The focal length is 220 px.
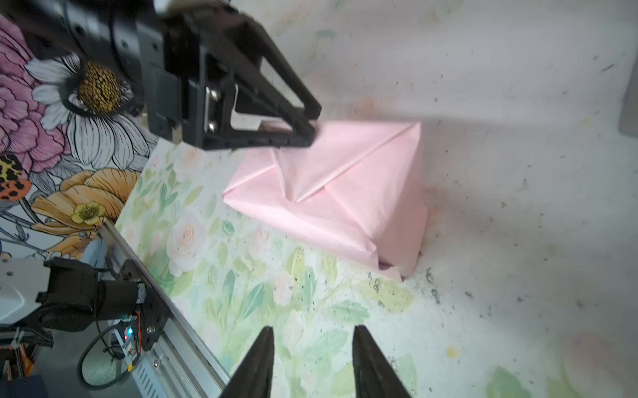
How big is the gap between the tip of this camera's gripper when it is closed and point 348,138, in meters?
0.114

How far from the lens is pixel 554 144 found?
0.665 feet

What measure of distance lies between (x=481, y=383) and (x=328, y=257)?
169mm

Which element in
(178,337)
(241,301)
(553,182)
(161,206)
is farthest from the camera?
(161,206)

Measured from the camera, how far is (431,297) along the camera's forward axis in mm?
213

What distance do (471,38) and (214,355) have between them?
1.659ft

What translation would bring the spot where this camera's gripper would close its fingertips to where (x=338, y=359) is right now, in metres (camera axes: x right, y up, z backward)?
(0.028, -0.097, -0.142)

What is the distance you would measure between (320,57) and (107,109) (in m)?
0.531

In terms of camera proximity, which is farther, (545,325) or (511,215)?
(511,215)

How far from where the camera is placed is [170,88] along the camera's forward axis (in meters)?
0.129

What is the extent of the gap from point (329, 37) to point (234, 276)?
40.5 cm

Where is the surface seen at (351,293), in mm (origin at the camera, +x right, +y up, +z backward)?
(42, -86, -249)

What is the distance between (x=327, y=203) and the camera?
0.143 meters

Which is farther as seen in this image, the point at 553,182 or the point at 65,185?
the point at 65,185

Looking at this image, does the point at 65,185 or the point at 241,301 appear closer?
the point at 241,301

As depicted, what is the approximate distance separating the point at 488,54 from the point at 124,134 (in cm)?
75.6

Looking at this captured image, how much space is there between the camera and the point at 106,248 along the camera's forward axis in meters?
0.528

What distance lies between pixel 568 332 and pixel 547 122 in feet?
0.561

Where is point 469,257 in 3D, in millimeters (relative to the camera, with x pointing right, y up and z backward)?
(146, -41, -209)

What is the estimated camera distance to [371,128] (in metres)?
0.144

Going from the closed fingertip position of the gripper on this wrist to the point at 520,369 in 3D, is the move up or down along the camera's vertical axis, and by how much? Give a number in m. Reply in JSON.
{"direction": "down", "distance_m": 0.066}

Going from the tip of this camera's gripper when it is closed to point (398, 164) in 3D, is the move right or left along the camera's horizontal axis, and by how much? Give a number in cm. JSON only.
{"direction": "right", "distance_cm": 5.1}

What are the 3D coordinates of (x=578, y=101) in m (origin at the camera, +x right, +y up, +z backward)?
(0.242, 0.094, -0.204)

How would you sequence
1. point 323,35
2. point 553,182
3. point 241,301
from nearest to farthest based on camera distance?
point 553,182 < point 241,301 < point 323,35

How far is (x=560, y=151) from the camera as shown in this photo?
200mm

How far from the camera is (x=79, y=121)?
509mm

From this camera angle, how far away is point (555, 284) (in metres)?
0.178
